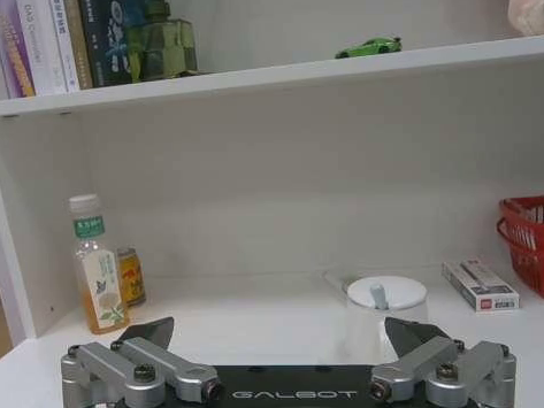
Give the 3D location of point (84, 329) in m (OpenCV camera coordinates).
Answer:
(-0.288, 0.193, 0.676)

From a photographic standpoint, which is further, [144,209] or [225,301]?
[144,209]

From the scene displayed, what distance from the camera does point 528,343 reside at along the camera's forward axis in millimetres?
535

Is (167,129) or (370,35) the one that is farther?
(167,129)

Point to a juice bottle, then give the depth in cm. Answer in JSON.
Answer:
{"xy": [100, 276], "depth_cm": 63.8}

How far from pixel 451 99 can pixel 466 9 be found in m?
0.133

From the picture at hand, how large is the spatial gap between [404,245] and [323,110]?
0.273m

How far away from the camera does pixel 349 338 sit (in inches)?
19.65

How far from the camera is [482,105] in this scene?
0.736m

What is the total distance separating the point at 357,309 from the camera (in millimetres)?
474

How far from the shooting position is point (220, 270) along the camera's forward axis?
85.3 cm

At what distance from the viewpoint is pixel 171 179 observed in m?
0.825

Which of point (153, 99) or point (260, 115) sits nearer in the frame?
point (153, 99)

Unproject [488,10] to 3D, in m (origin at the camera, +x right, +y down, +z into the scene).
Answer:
(0.328, -0.293, 0.706)

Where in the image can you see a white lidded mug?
(385, 312)

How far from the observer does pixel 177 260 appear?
859 millimetres

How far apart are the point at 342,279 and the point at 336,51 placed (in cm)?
37.0

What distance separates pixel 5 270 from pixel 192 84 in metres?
0.633

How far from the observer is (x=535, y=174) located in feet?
2.459
